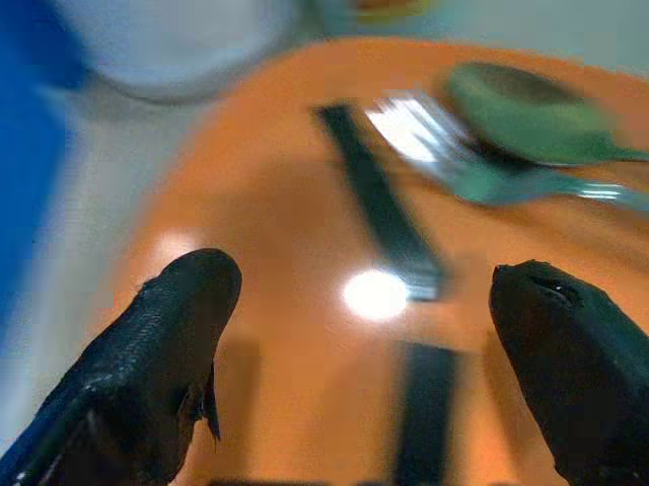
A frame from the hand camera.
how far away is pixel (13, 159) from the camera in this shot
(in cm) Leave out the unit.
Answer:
15.6
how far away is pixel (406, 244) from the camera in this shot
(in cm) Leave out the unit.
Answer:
14.1
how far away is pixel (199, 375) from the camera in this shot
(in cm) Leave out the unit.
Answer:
7.9
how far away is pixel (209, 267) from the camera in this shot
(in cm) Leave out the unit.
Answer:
8.7
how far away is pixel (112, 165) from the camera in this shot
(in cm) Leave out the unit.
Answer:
18.6
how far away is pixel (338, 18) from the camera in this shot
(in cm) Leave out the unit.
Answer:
19.1
